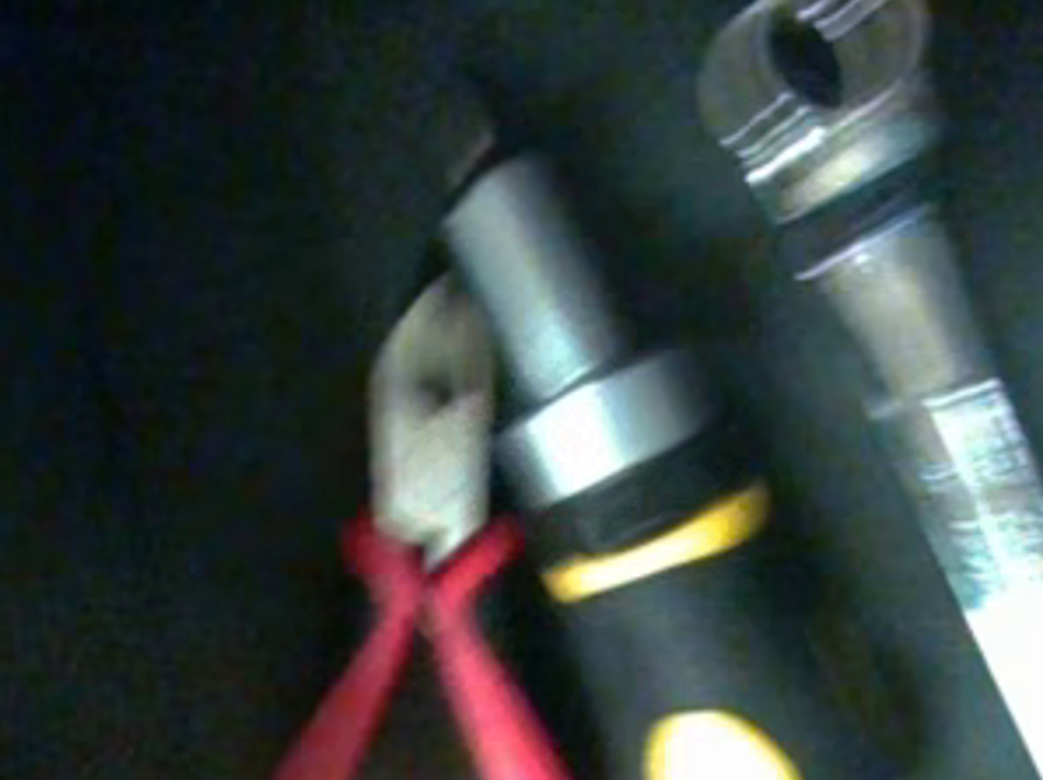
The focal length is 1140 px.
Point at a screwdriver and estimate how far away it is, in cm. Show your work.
Pixel: (771, 778)
Endpoints: (563, 617), (763, 524)
Span in the image = sqrt((763 - 563)^2 + (617 - 524)^2) = 221 px
True span: about 2.6 cm
Depth = focal length * true span / span in the image = 1140 * 2.6 / 221 = 13.4 cm
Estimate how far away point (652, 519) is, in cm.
12.6
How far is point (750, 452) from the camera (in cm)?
13.6
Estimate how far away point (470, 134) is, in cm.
13.4
